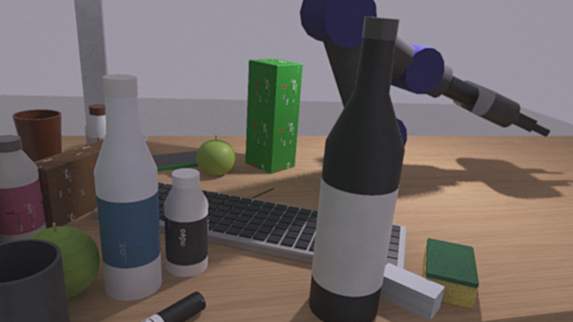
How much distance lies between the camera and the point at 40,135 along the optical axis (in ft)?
2.279

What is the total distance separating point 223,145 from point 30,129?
300 millimetres

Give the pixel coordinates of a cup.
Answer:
[39, 132]

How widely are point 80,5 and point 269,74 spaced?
1109 mm

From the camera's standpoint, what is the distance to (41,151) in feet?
2.314

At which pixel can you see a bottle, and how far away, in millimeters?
(127, 197), 431 millimeters

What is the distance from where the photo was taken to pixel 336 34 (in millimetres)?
617

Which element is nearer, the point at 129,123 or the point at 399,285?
the point at 129,123

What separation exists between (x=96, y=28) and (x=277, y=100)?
1.107m

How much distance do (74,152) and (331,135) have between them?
41.0 centimetres

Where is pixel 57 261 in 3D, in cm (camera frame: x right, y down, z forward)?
(-19.1, 8.4, 37.2)

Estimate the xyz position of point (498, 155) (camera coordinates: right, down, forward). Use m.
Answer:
(0.510, -0.013, 1.054)

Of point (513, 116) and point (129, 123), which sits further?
point (513, 116)

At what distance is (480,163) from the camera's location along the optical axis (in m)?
0.988

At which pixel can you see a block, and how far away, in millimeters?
(411, 291), 474 millimeters

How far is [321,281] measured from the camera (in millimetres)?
446

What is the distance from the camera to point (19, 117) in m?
0.715

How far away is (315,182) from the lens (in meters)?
0.814

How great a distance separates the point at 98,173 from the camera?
0.429 m
